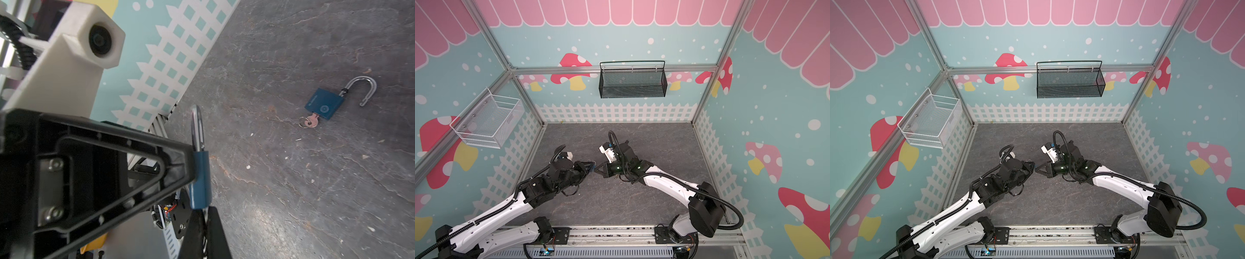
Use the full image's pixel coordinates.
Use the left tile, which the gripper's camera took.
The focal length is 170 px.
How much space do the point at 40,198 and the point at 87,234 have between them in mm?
27

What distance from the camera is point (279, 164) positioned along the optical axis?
29.3 centimetres

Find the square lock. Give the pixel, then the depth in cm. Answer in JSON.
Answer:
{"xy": [324, 106], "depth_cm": 25.5}

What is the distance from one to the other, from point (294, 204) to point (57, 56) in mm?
309

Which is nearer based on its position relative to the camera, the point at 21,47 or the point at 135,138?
the point at 135,138

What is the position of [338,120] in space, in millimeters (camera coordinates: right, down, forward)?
(189, -13, 250)

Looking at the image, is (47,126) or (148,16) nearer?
(47,126)

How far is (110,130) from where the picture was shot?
84mm

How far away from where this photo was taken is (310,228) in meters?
0.24

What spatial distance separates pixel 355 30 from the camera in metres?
0.26

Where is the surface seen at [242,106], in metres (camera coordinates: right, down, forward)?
(0.078, -0.049, 0.381)

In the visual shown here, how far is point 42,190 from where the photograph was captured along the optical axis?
0.08 m

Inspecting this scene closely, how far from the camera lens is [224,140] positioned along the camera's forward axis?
395 mm

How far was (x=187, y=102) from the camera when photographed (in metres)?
0.55

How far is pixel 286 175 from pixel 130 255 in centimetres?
51.2

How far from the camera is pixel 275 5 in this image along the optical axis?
39.4 cm

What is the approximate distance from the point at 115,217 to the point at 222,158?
311 mm

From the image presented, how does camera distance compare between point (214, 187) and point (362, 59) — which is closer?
point (362, 59)
